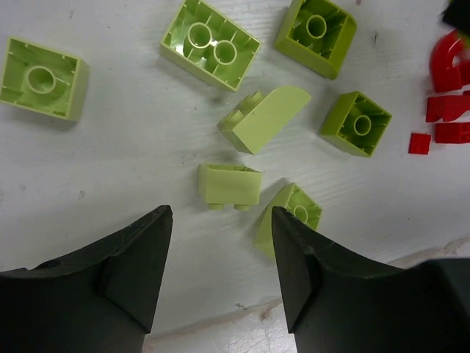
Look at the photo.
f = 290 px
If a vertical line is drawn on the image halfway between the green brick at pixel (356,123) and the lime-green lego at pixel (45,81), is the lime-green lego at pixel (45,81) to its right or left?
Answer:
left
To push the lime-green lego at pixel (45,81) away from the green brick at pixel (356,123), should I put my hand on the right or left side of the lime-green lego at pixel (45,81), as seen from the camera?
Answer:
right
